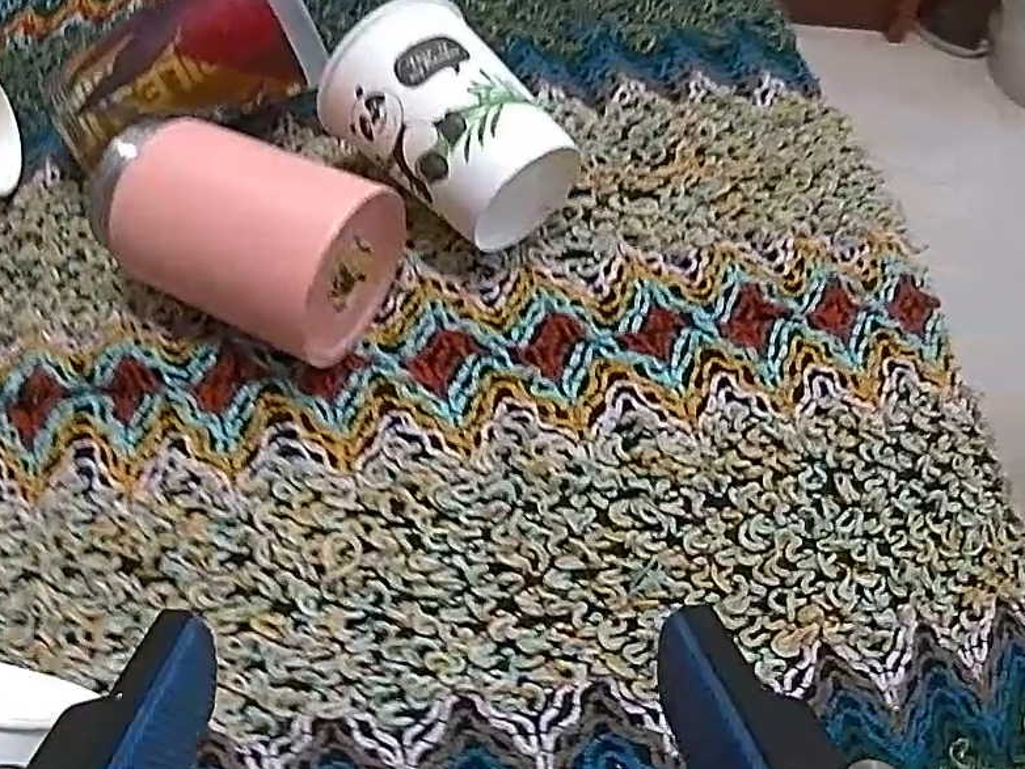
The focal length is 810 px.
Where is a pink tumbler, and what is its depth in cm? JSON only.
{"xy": [247, 237], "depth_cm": 24.6}
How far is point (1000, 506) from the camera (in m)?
0.253
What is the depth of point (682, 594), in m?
0.248
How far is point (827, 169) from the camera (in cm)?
32.7
